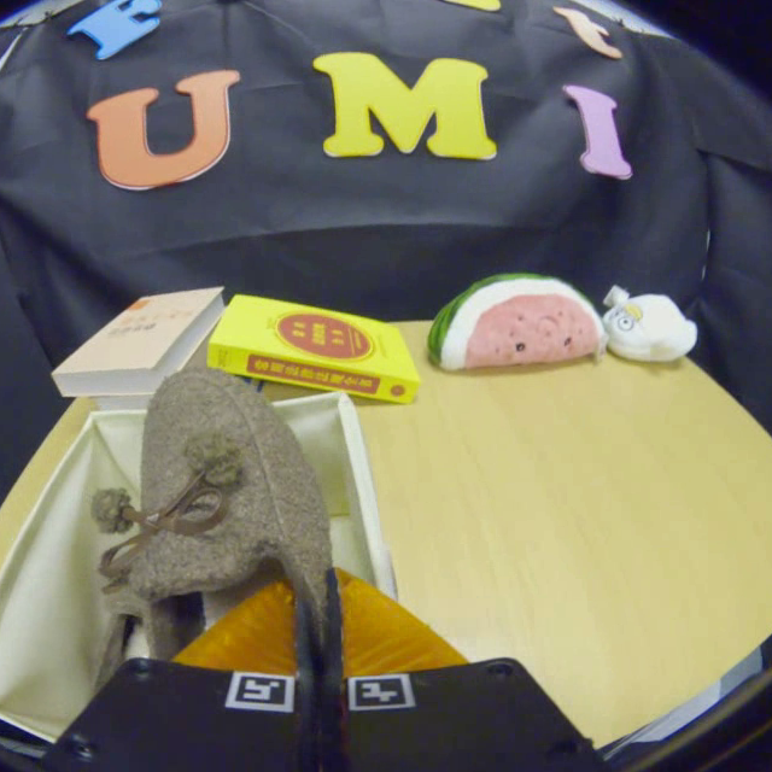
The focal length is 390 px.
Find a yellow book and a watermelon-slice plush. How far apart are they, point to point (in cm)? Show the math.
Yellow book: at (303, 345), depth ≈ 46.9 cm
Watermelon-slice plush: at (522, 321), depth ≈ 49.1 cm
Difference across the image ≈ 30.7 cm
Depth difference = 49.1 - 46.9 = 2.2 cm
Straight-line distance = √(difference across the image² + depth difference²) = √(30.7² + 2.2²) = 30.8 cm
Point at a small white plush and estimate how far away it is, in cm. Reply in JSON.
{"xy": [651, 333], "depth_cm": 47.9}
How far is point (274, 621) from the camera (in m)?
0.100
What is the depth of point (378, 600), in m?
0.114
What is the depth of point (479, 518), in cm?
32.5
